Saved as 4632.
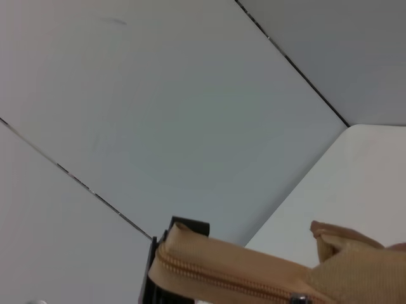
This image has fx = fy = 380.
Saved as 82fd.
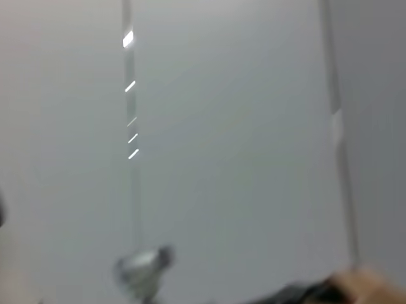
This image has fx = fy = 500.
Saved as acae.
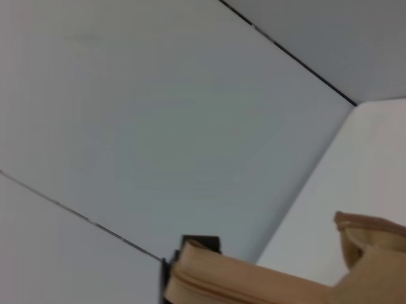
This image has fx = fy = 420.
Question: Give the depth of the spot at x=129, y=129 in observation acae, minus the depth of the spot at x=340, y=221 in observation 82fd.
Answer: -0.285 meters

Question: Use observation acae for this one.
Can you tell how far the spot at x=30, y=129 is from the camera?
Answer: 0.624 meters

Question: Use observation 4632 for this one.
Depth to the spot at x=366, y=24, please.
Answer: 0.489 meters

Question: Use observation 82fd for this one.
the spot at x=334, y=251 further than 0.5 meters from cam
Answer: yes

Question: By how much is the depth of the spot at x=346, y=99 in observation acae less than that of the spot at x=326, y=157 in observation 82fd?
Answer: 0.235 meters

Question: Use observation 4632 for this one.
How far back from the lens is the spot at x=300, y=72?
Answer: 0.693 meters

